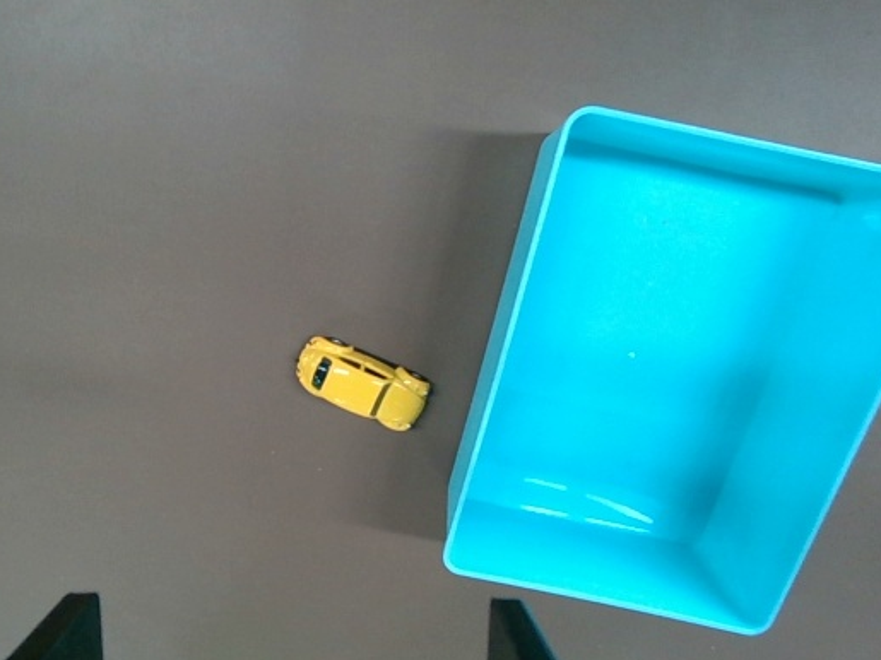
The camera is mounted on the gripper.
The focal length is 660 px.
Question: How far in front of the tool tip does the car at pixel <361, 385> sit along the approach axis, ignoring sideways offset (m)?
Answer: 0.348 meters

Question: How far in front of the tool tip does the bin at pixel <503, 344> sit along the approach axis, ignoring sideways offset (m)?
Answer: 0.261 meters

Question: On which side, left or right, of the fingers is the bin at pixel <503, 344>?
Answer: right

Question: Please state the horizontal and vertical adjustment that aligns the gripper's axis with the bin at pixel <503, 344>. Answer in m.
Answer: 0.114 meters to the right, 0.047 meters up

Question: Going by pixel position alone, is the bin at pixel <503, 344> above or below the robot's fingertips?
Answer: above

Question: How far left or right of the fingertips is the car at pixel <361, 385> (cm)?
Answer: 2.7 centimeters to the right

